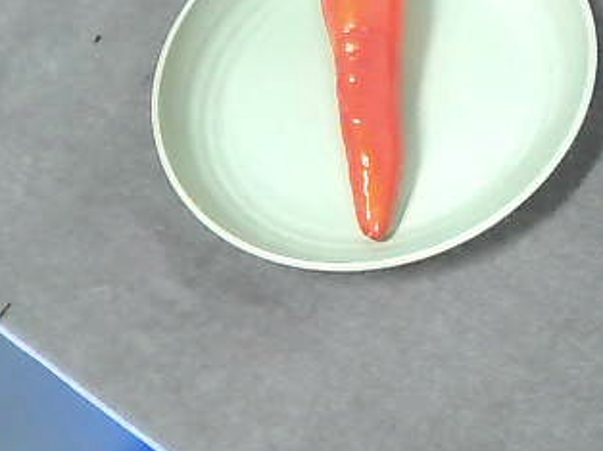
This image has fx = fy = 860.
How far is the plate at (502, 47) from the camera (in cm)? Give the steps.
True size ≈ 19.7 cm
Opposite edges: (156, 135), (595, 38)
Apparent size = √((595 − 156)² + (135 − 38)²) = 450 px
Depth = focal length × true size ÷ apparent size = 860 × 19.7 ÷ 450 = 37.6 cm
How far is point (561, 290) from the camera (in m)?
0.358
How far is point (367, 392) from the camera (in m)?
0.364
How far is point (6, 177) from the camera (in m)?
0.448
